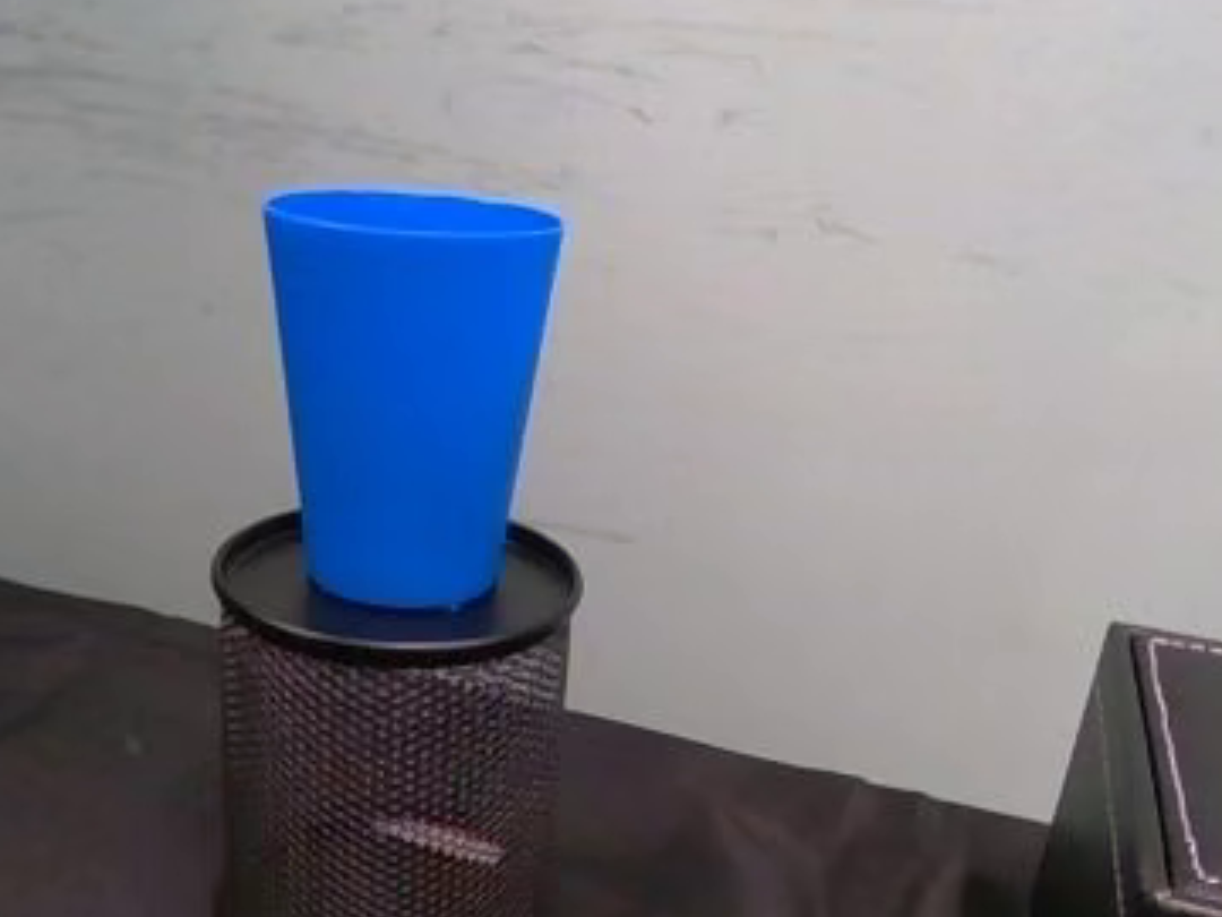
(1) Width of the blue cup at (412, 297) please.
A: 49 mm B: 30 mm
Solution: A
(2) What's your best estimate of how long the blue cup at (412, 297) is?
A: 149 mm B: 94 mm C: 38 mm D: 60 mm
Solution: B
